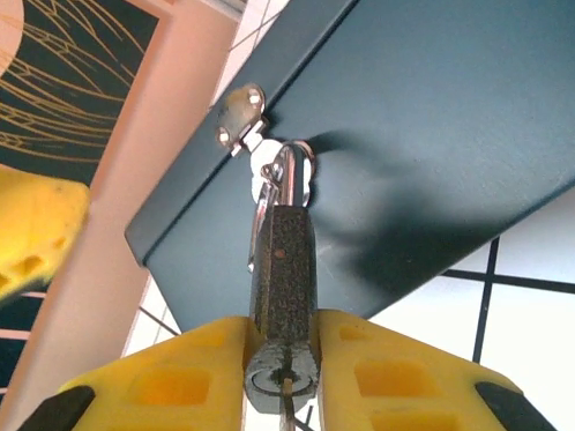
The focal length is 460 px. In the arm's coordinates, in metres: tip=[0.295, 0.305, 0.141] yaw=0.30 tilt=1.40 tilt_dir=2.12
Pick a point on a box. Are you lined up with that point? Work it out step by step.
Box: at (455, 83)
Going straight down, the gripper lands: right of the picture
Gap right in the picture ≈ 0.051 m (measured in the arm's xy plane; from this camera angle, the point appears left of the landing spot)
Gap up in the picture ≈ 0.036 m
Picture right, in the arm's axes = (cos(yaw), sin(yaw)) = (cos(0.30), sin(0.30)) = (0.955, 0.296)
Picture up, in the arm's axes = (-sin(yaw), cos(yaw)) = (-0.296, 0.955)
Move = gap right × picture right + gap up × picture up = 0.051 × (0.955, 0.296) + 0.036 × (-0.296, 0.955) = (0.038, 0.049) m
New position = tip + move = (0.295, 0.305) + (0.038, 0.049) = (0.333, 0.354) m
Length of the move = √(0.038² + 0.049²) = 0.062 m
Lined up (within 0.02 m)? 0.062 ≥ 0.02, so no
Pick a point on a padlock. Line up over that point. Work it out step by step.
Padlock: at (282, 269)
Going straight down, the gripper lands: right of the picture
Gap right in the picture ≈ 0.018 m (measured in the arm's xy plane; from this camera angle, the point appears left of the landing spot)
Gap up in the picture ≈ 0.002 m
Picture right, in the arm's axes = (cos(yaw), sin(yaw)) = (cos(0.30), sin(0.30)) = (0.955, 0.296)
Picture up, in the arm's axes = (-sin(yaw), cos(yaw)) = (-0.296, 0.955)
Move = gap right × picture right + gap up × picture up = 0.018 × (0.955, 0.296) + 0.002 × (-0.296, 0.955) = (0.017, 0.007) m
New position = tip + move = (0.295, 0.305) + (0.017, 0.007) = (0.312, 0.312) m
Length of the move = √(0.017² + 0.007²) = 0.018 m
Already lined up (within 0.02 m)? 0.018 < 0.02, so yes
